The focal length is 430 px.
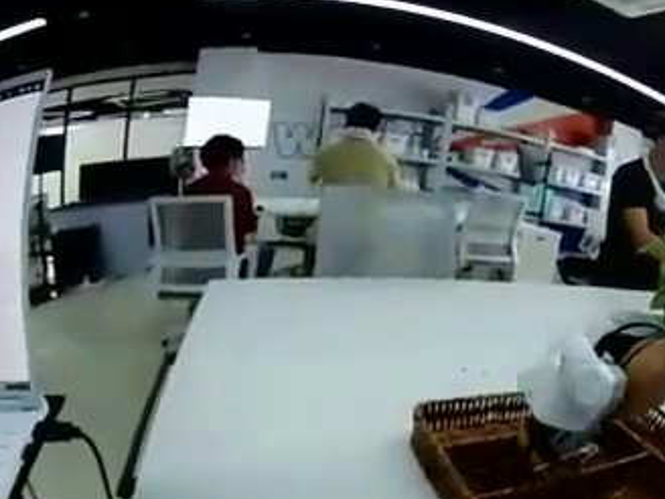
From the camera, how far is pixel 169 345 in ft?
8.36

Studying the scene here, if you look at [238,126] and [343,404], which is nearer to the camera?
[343,404]

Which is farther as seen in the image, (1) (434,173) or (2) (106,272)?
(1) (434,173)

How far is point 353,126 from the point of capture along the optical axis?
2505mm

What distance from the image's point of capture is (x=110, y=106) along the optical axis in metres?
4.59

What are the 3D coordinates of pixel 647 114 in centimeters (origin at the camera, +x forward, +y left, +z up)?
(446.5, -400.4, 209.7)

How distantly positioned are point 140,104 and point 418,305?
4.88 m

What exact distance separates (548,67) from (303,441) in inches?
206.57

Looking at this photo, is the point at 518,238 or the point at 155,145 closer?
the point at 518,238

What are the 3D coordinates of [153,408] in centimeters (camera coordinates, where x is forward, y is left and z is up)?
(57.4, 28.1, -21.6)

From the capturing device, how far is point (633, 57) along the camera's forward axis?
126.23 inches

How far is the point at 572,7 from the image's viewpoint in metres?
2.75

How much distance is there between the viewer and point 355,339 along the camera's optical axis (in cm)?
78.6

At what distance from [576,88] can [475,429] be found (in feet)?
17.69

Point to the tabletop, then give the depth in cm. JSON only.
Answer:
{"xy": [319, 402], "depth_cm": 56.1}

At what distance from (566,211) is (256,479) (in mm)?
5174

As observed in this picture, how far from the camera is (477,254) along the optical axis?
111.81 inches

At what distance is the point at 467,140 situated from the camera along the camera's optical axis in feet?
15.16
